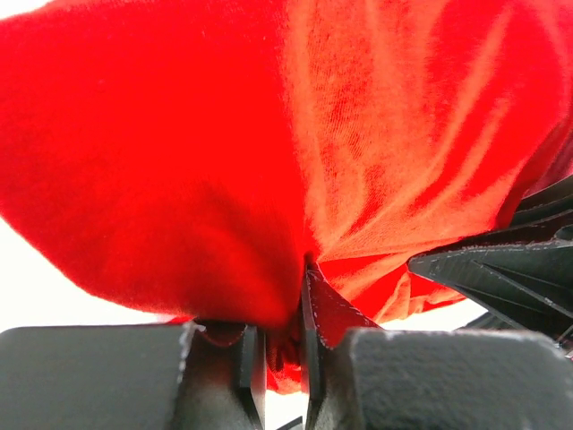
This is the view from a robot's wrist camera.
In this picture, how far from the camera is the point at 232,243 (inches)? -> 3.9 inches
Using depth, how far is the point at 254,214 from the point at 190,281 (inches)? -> 1.0 inches
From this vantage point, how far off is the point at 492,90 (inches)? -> 6.6 inches
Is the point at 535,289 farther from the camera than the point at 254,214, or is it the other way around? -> The point at 535,289
